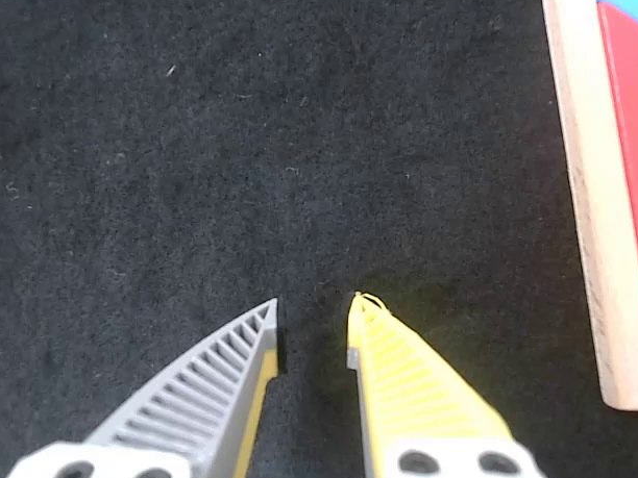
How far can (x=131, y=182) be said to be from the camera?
0.473 ft

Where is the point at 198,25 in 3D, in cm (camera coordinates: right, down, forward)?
(-3.8, -6.7, 14.6)

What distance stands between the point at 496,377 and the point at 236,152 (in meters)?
0.10

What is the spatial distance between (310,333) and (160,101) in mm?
85

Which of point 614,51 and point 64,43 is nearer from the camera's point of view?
point 614,51

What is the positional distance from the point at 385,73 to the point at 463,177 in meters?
0.04

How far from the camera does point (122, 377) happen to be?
14.0 centimetres

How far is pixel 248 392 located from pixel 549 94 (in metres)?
0.11

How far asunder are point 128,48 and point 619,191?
14.7 centimetres

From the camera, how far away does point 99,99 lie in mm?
148

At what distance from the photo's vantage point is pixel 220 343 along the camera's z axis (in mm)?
105

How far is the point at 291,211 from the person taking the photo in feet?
0.46

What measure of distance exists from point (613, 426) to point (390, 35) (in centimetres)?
12.3

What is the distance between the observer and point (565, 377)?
128 millimetres

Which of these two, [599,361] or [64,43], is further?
[64,43]

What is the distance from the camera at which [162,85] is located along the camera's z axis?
146mm

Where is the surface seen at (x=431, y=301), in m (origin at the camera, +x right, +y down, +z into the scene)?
(0.031, 0.017, 0.133)

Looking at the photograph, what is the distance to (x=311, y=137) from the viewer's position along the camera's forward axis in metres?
0.14

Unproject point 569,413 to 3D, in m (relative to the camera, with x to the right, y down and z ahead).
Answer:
(0.066, 0.046, 0.127)

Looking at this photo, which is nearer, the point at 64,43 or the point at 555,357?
the point at 555,357

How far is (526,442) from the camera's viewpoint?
0.13 metres
